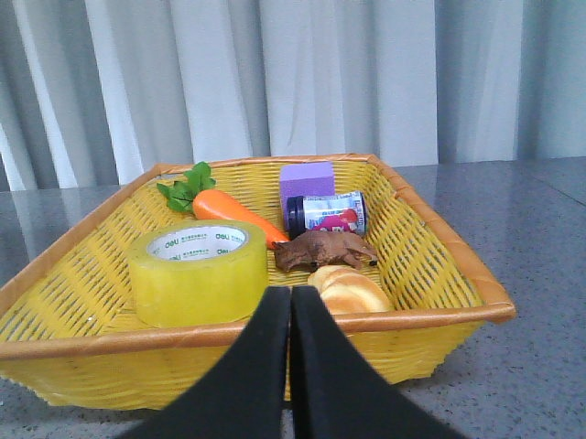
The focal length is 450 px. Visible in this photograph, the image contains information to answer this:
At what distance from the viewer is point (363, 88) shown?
0.718m

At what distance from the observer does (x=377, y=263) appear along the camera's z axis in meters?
0.402

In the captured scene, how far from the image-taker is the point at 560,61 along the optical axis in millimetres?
683

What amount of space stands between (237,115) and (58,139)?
289 mm

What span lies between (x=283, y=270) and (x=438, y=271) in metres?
0.151

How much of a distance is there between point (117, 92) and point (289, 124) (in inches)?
10.52

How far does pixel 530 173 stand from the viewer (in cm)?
65.9

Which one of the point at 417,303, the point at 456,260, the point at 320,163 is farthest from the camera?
the point at 320,163

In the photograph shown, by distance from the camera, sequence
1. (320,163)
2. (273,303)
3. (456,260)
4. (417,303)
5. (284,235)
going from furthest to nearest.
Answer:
(320,163) > (284,235) > (417,303) > (456,260) > (273,303)

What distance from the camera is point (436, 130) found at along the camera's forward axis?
2.379ft

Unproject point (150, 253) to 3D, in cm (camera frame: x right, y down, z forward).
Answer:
(-11.2, 3.6, 36.2)

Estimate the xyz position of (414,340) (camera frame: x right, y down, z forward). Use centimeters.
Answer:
(6.3, 6.7, 23.0)

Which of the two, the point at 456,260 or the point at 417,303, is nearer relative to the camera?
the point at 456,260

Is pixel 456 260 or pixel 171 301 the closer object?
pixel 456 260

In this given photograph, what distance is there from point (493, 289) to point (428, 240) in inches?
3.93

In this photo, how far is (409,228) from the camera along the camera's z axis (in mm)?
374

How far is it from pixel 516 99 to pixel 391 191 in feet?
1.268

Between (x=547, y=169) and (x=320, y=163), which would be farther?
(x=547, y=169)

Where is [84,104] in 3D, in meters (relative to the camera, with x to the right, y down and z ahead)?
(-0.329, -0.167, 0.728)

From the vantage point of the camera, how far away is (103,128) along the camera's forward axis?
2.467 feet

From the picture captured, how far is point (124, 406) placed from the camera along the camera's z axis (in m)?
0.250

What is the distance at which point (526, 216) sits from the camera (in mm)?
516

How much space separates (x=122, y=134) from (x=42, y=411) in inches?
20.38
